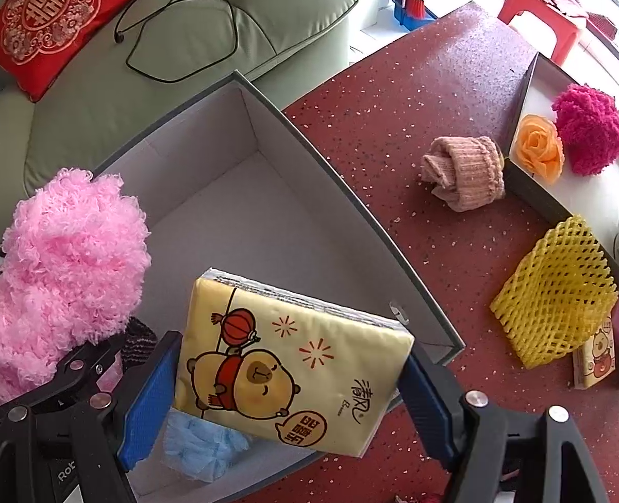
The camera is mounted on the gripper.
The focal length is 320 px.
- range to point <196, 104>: 17 centimeters
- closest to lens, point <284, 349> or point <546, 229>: Point <284, 349>
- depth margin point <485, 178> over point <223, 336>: 11 centimeters
